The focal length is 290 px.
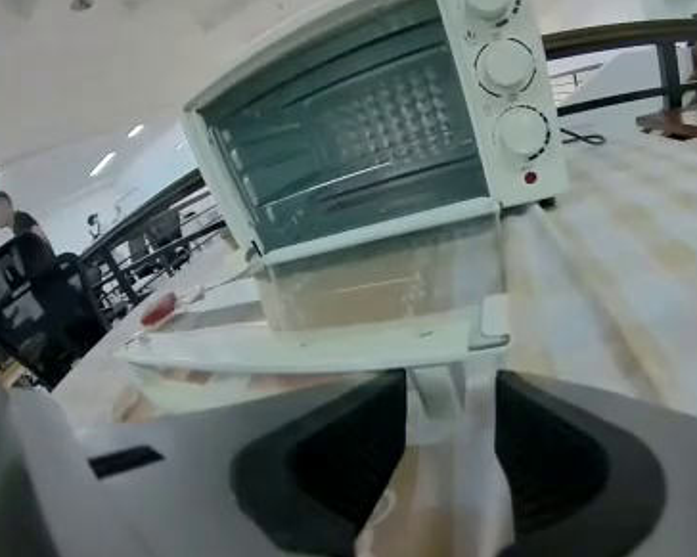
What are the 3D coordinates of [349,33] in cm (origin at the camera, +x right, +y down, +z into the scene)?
(-1.8, -25.2, 24.8)

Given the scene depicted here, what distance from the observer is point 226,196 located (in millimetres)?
393

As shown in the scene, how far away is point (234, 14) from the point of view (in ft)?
11.537

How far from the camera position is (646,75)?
3.679 ft

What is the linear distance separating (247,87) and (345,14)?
0.519 ft

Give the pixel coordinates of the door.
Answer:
(324,293)

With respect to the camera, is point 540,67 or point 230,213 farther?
point 230,213

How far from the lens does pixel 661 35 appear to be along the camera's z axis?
310mm

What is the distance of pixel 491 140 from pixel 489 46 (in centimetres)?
8.6

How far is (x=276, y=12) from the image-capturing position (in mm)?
3717

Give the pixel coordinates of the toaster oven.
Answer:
[366,123]

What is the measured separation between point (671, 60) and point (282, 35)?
3.605ft

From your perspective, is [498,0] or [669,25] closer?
[498,0]

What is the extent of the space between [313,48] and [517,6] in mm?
219

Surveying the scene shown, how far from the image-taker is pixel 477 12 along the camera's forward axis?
6.48 inches

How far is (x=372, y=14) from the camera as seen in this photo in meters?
0.218

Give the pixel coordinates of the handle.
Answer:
(410,347)

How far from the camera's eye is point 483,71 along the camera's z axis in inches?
7.56

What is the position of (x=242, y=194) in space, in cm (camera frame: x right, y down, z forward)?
(-15.2, -11.2, 40.7)
